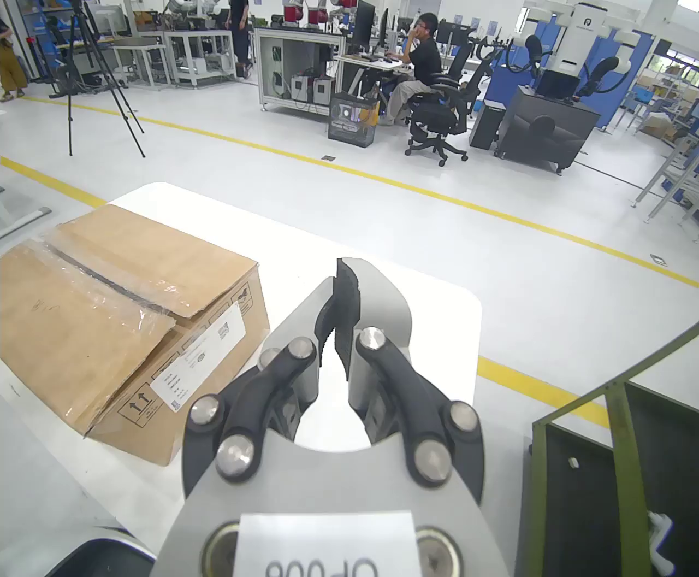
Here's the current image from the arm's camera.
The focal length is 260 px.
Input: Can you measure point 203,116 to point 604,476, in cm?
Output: approx. 380.6cm
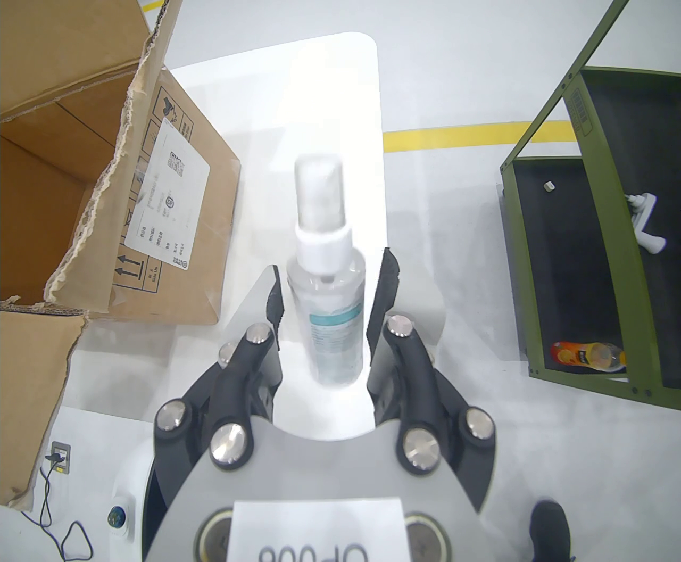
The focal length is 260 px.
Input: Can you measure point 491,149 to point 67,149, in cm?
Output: approx. 122.9cm
